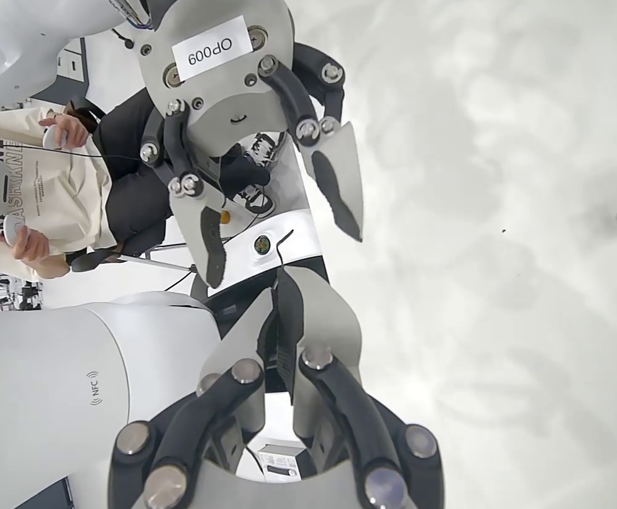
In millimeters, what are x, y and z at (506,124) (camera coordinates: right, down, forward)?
(140, -92, 214)

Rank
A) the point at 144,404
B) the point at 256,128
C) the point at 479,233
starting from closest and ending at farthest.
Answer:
the point at 256,128 → the point at 479,233 → the point at 144,404

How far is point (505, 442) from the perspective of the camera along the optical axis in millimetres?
222

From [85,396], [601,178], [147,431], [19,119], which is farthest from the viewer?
[19,119]

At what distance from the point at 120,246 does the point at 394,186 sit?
978 millimetres

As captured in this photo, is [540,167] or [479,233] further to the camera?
[479,233]

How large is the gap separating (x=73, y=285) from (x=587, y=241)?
117.55 inches

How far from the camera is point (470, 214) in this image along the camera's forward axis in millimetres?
233

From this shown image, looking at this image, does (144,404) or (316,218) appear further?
(144,404)

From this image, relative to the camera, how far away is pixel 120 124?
2.621 feet

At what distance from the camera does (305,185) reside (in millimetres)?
331

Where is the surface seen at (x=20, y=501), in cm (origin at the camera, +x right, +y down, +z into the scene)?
(-29.2, 25.2, 25.1)

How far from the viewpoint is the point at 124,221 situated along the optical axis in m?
0.86

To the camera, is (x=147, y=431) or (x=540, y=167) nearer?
(x=147, y=431)

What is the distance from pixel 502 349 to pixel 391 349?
0.295 ft

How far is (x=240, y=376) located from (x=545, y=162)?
237 mm

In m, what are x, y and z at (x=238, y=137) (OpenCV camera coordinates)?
(-0.037, -0.061, 0.153)

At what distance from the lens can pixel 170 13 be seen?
127 mm

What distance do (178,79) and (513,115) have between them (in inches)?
8.61

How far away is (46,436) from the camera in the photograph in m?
0.27

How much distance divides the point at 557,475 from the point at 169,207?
0.89 metres

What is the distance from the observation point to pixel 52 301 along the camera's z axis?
2558 millimetres

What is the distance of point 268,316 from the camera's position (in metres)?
0.10
